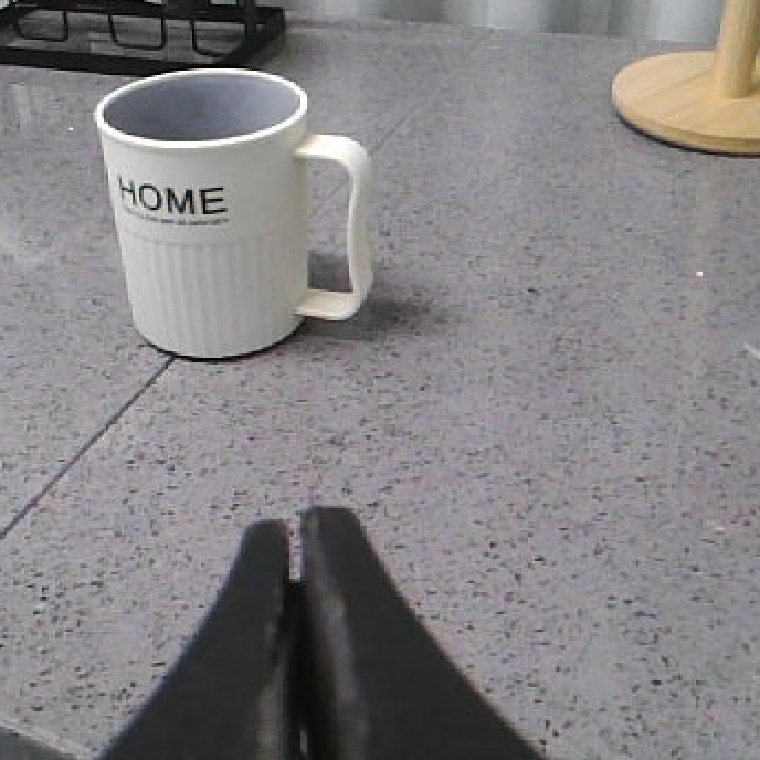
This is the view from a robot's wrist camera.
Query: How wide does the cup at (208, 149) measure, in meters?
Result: It measures about 0.100 meters.
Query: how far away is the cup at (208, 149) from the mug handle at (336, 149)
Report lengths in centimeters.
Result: Close to 5.1 centimeters.
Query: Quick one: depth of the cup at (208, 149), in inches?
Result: Roughly 15.4 inches.
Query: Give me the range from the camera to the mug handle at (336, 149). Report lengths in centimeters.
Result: The camera is 41.0 centimeters from the mug handle at (336, 149).
